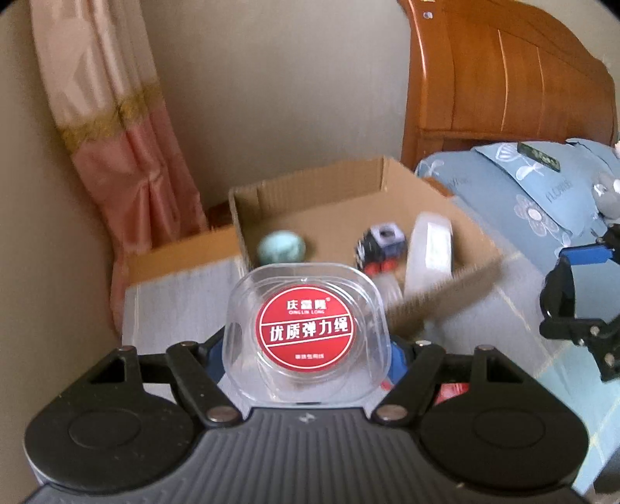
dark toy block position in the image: (382,240)
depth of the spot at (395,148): 34.9 inches.
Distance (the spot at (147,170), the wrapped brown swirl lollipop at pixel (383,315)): Not in this picture.
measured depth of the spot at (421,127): 27.7 inches.
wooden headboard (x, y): (504,78)
